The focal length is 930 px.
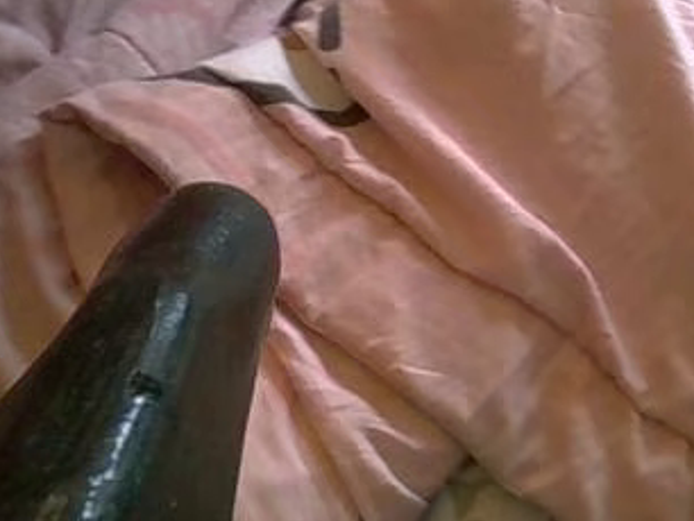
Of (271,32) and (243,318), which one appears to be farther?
(271,32)

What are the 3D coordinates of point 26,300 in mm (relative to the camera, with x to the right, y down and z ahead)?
(-112, 13, 333)

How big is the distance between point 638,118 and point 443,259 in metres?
0.098

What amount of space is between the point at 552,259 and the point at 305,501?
124mm

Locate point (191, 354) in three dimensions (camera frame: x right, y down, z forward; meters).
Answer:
(-0.012, 0.007, 0.073)

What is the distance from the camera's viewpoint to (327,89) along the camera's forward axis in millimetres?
382

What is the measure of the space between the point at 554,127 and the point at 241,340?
291 millimetres

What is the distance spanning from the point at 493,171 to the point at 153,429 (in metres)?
0.305

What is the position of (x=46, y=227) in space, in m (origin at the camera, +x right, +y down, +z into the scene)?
(-0.108, -0.012, 0.341)

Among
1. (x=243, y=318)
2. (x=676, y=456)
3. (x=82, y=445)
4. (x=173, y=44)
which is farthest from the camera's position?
(x=173, y=44)

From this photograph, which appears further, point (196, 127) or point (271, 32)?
point (271, 32)

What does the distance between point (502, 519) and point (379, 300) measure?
3.71 inches

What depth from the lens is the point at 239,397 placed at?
9.2 cm

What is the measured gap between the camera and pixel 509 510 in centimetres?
34.1

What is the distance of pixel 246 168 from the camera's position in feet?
1.148

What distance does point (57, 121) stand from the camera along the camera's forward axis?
350 millimetres

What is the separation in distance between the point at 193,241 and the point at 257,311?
1.3 cm

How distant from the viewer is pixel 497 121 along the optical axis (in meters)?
0.365

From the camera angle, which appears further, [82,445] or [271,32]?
[271,32]

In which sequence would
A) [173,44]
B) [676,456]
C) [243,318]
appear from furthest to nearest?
[173,44] → [676,456] → [243,318]

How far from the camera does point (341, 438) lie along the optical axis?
1.052 feet

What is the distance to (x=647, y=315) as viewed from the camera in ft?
1.096

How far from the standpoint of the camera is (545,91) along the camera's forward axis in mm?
365
